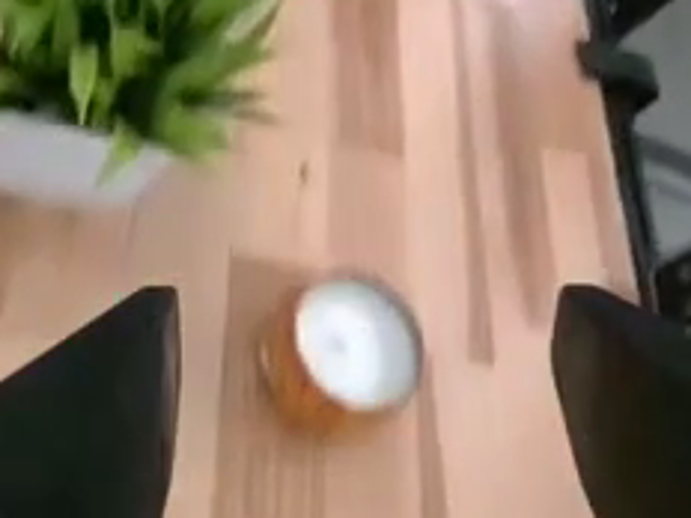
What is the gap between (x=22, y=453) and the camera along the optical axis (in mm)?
67

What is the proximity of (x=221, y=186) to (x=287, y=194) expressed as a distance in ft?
0.106

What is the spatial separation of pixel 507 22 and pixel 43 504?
557mm

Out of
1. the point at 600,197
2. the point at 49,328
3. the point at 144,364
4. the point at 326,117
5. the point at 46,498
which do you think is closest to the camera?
the point at 46,498

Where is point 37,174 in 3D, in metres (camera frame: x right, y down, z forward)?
(-0.115, -0.032, 0.350)

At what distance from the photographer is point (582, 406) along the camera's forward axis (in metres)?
0.102

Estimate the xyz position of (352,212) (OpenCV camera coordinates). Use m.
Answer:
(0.002, -0.023, 0.457)

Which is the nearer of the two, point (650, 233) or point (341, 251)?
point (341, 251)

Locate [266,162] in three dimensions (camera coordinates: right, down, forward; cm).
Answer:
(-3.7, -4.5, 44.4)

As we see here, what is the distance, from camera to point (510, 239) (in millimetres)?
502

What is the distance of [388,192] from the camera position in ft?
1.557

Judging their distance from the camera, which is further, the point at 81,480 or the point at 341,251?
the point at 341,251

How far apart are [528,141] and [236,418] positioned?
9.91 inches

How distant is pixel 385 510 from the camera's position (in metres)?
0.400

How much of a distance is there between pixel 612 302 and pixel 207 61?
218 mm

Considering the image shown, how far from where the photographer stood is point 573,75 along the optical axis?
0.593 m

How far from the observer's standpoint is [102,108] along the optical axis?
0.944 feet

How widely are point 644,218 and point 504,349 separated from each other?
0.493ft

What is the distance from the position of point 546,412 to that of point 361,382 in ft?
0.408

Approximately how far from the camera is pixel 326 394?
369 millimetres

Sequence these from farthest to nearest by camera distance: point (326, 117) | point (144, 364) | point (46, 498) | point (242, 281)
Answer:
point (326, 117), point (242, 281), point (144, 364), point (46, 498)

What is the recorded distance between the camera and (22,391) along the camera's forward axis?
0.077m
